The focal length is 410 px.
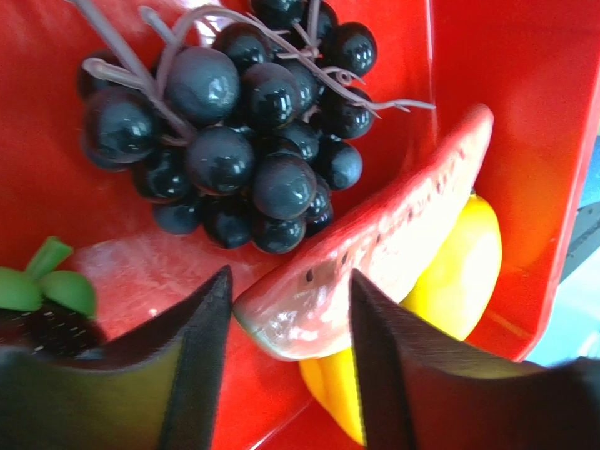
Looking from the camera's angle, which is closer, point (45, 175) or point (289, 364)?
point (45, 175)

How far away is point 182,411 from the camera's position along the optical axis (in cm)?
8.1

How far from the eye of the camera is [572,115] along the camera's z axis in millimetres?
176

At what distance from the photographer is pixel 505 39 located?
17.5cm

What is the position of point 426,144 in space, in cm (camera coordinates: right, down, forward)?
(7.1, -4.6, 23.1)

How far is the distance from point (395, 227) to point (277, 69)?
0.083 m

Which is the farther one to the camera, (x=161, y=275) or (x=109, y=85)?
(x=161, y=275)

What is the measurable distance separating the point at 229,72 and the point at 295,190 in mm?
34

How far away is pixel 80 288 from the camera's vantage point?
12.4cm

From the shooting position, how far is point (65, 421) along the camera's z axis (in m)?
0.045

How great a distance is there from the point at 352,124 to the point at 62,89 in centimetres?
9.1

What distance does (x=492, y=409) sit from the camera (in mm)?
48

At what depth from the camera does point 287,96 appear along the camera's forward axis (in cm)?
10.8

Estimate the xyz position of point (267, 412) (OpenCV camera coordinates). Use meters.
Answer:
(-0.021, 0.120, 0.257)

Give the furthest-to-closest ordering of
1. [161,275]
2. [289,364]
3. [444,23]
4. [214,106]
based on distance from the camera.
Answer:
[289,364] → [444,23] → [161,275] → [214,106]

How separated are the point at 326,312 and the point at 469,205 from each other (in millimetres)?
120

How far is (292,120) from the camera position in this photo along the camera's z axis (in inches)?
4.80

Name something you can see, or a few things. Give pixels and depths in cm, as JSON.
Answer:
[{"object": "watermelon slice", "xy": [375, 253], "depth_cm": 15.9}]
